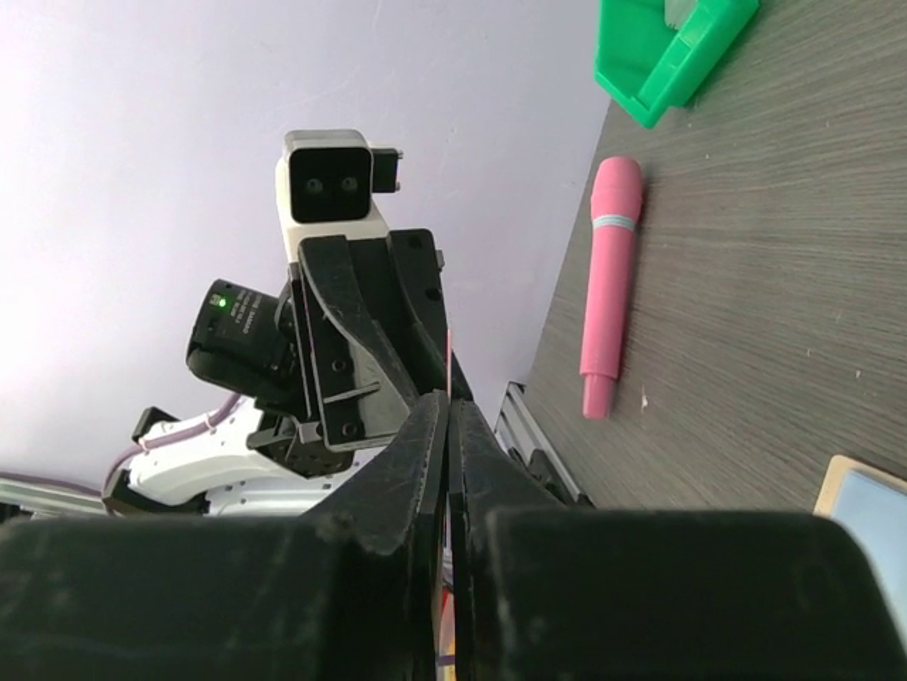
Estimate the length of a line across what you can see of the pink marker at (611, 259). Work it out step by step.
Real span: about 23.1 cm
Opposite edges: (599, 417), (619, 157)
Span in pixels = sqrt((619 - 599)^2 + (417 - 157)^2) = 261 px
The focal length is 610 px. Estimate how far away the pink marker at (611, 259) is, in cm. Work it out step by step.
Distance = focal length * real span / span in pixels = 610 * 23.1 / 261 = 54.0 cm
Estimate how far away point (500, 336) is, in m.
0.823
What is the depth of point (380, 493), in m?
0.086
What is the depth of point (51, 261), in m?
0.735
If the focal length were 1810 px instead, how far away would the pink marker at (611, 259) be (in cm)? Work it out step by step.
Distance = focal length * real span / span in pixels = 1810 * 23.1 / 261 = 160.2 cm
